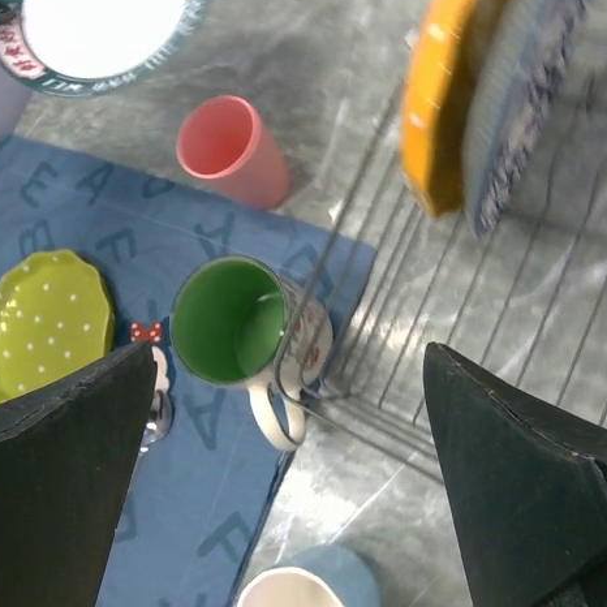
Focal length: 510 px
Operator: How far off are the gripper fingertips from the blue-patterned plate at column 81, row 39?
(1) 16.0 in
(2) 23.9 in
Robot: (1) 16.0 in
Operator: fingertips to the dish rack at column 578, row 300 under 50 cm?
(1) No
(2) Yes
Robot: (2) Yes
